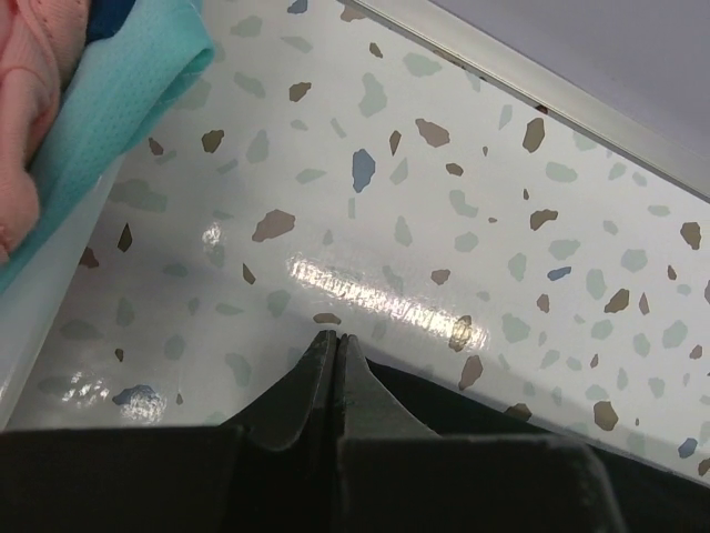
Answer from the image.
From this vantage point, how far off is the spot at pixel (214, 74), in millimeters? 204 millimeters
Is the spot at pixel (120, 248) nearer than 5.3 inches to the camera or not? no
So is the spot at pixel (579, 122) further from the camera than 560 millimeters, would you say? no
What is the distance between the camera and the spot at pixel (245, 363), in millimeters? 214 millimeters
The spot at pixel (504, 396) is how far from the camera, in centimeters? 24.8 centimeters
